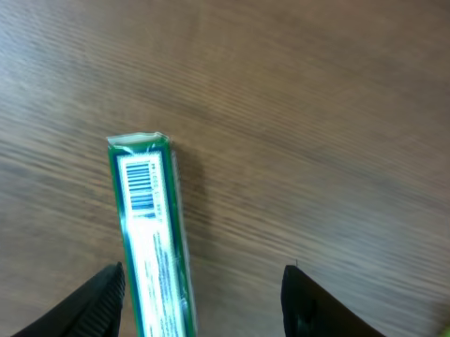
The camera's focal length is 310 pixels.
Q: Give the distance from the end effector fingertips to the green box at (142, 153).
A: 5.2 cm
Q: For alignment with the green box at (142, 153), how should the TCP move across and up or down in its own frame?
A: left by 2.4 cm, up by 2.7 cm
